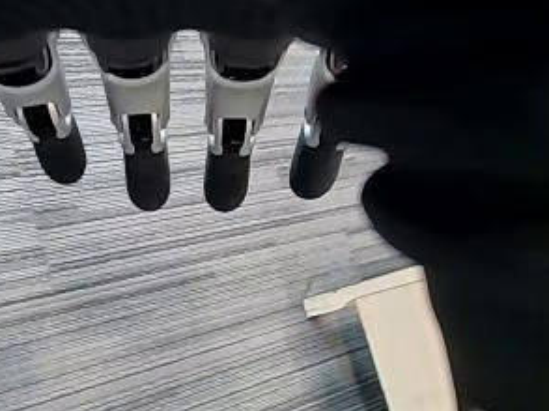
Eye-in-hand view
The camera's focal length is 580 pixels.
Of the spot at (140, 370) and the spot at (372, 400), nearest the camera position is the spot at (140, 370).
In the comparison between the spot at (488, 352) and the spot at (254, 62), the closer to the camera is the spot at (488, 352).
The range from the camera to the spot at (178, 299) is 662mm.
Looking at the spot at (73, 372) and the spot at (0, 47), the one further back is the spot at (73, 372).
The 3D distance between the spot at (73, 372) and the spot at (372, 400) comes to 418mm.
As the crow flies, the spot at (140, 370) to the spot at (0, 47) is 566mm.
